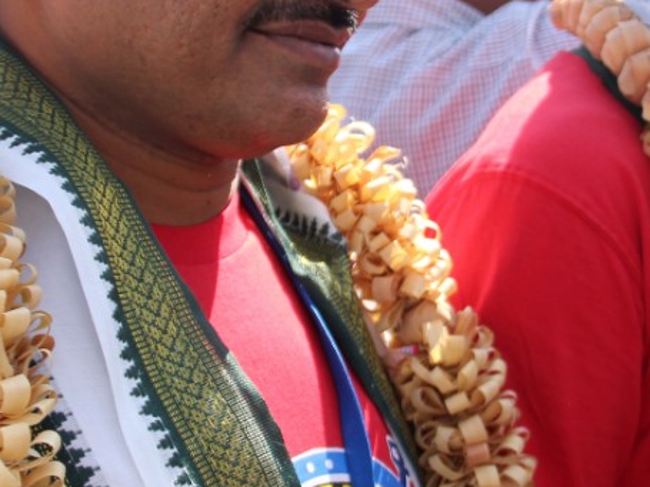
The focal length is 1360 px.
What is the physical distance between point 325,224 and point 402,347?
209 mm

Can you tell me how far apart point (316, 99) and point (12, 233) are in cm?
40

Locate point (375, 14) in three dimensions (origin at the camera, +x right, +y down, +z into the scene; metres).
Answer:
(0.14, -0.64, 3.80)

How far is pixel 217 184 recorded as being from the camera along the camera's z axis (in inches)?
67.3

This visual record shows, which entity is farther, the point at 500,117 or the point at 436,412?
the point at 500,117

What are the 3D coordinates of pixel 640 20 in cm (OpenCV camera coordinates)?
(54, -38, 229)

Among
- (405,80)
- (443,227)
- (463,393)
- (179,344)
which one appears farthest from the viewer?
(405,80)

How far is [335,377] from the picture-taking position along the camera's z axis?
1712 millimetres

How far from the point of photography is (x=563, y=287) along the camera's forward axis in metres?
1.98

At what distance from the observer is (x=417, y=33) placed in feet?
12.1

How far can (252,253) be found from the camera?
1.77 metres

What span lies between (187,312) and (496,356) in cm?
64

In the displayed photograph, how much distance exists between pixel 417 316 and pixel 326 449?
36 cm

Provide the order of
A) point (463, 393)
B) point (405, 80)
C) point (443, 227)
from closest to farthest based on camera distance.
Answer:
point (463, 393) → point (443, 227) → point (405, 80)

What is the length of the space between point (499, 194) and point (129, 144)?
2.21ft

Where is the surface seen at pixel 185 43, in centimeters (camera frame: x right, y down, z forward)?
(-16, -22, 152)

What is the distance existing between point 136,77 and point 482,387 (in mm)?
668

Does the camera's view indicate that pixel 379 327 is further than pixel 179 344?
Yes

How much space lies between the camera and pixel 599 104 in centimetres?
216

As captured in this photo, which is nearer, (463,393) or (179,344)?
(179,344)

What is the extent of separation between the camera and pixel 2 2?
165cm

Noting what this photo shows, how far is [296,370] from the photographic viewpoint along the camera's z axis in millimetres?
1663

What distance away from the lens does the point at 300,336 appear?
5.63 feet
